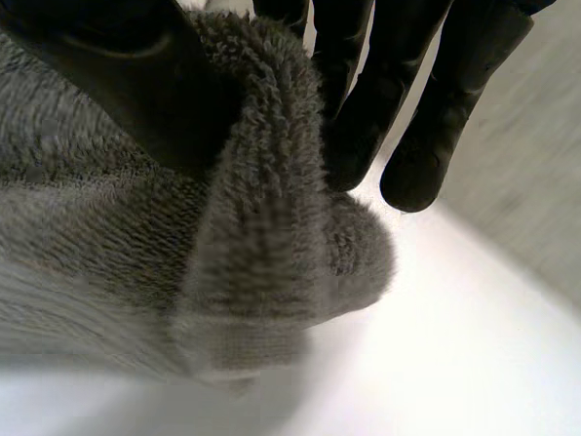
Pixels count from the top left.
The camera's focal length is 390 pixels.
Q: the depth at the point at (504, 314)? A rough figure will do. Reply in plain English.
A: Approximately 42 cm.
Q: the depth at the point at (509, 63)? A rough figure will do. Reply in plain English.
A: Approximately 58 cm.
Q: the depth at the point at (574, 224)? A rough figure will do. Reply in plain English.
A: Approximately 56 cm.
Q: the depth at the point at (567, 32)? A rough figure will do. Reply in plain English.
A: Approximately 53 cm.
